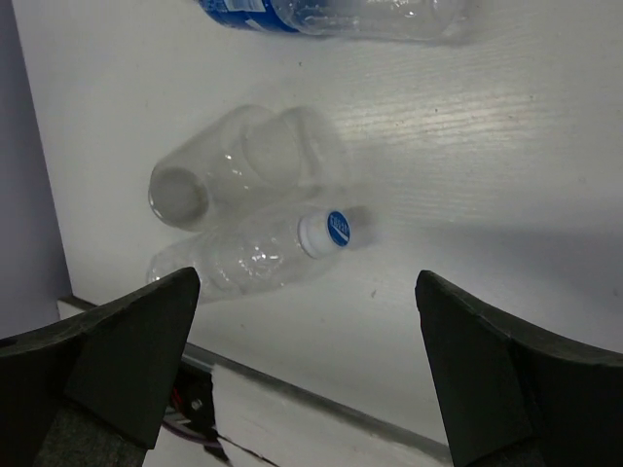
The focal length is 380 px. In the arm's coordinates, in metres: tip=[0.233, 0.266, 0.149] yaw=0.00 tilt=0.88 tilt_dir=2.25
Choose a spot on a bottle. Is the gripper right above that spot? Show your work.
Bottle: at (277, 247)
Spot straight below the gripper: (431, 224)
Error right in the picture ≈ -0.130 m
Error up in the picture ≈ -0.036 m
Picture right, in the arm's axes = (cos(yaw), sin(yaw)) = (cos(0.00), sin(0.00)) = (1.000, 0.000)
Picture up, in the arm's axes = (-sin(yaw), cos(yaw)) = (0.000, 1.000)
Move = error right · picture right + error up · picture up = -0.130 · (1.000, 0.000) + (-0.036) · (0.000, 1.000) = (-0.130, -0.036) m
Target = tip + move = (0.233, 0.266) + (-0.130, -0.036) = (0.103, 0.230) m
Distance to move = √((-0.130)² + (-0.036)²) = 0.135 m
Lined up (within 0.02 m)? 0.135 ≥ 0.02, so no
